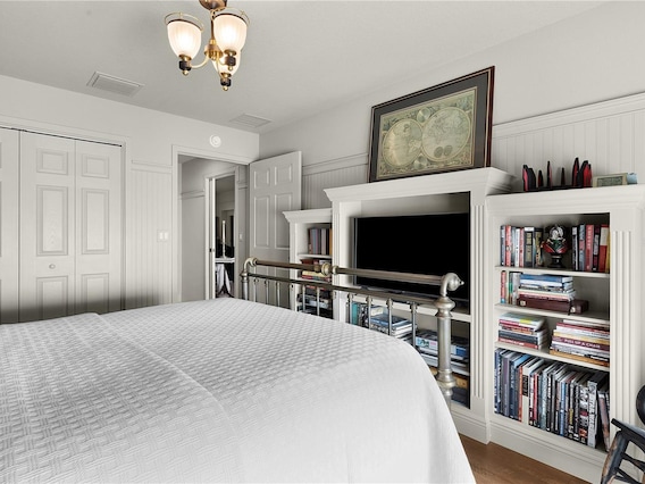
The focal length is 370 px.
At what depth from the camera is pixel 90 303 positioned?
11.2ft

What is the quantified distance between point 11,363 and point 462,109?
282 centimetres

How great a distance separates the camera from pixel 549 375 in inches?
81.4

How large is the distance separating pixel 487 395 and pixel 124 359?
2.04 meters

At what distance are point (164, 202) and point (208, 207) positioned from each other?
171 centimetres

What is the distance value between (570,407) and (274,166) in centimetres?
332

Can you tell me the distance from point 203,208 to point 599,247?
4.89 metres

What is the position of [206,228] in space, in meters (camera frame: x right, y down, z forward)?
(-1.72, -0.19, 5.48)

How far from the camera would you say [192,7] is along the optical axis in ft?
6.89

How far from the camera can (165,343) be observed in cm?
138

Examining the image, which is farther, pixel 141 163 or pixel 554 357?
pixel 141 163

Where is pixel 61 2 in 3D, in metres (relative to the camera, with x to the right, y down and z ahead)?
(-1.44, -1.32, 2.05)

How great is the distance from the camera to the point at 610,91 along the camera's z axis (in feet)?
6.78

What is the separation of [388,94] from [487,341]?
2.11 meters

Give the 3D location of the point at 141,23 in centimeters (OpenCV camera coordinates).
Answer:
(-110, -132, 225)

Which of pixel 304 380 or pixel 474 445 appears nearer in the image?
pixel 304 380

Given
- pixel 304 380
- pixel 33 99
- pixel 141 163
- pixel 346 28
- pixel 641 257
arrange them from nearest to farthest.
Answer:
pixel 304 380 < pixel 641 257 < pixel 346 28 < pixel 33 99 < pixel 141 163

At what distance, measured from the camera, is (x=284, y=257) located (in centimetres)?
404

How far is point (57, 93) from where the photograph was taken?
322 centimetres

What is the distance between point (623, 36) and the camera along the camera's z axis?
6.65 feet

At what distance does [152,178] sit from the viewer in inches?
148

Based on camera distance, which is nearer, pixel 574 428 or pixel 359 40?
pixel 574 428

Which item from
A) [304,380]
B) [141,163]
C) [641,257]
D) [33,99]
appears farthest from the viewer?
[141,163]
